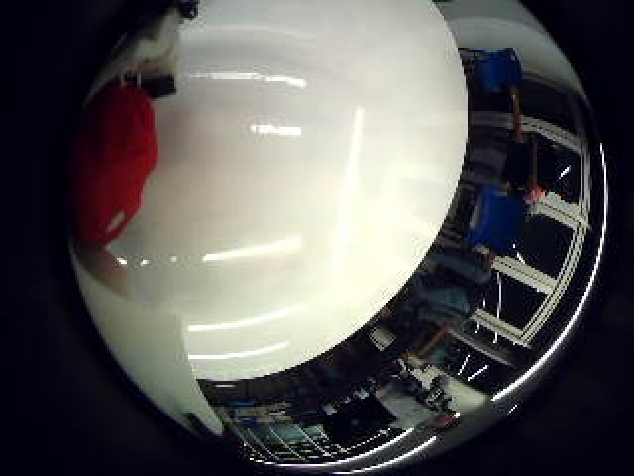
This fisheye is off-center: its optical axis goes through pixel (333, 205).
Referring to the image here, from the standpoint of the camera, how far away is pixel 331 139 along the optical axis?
0.336 ft

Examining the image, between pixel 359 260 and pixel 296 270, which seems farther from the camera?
pixel 359 260

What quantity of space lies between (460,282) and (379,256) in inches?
51.34

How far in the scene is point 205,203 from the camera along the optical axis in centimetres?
7.0

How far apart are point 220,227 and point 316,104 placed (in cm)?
10.1

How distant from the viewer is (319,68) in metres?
0.081

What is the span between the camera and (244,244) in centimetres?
8.9

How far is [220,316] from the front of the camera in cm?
8.6

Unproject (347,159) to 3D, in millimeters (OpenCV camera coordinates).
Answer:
(10, -34, 114)

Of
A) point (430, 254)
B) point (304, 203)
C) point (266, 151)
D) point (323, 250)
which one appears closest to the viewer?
point (266, 151)

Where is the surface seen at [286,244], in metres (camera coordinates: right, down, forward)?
(-0.036, 0.032, 0.106)

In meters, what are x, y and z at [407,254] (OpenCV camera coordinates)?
(0.120, 0.087, 0.223)

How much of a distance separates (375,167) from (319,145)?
5.8 cm

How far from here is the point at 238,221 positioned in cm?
8.3

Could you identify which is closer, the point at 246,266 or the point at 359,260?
the point at 246,266

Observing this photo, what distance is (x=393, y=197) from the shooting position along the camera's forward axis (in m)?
0.158

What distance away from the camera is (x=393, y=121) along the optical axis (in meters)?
0.130

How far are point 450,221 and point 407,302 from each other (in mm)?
1261

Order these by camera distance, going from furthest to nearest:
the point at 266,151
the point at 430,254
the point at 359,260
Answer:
the point at 430,254 > the point at 359,260 > the point at 266,151

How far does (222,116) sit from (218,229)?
6.7cm

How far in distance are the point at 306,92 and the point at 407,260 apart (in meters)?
0.271

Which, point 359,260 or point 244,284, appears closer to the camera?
point 244,284

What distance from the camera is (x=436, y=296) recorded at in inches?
33.20
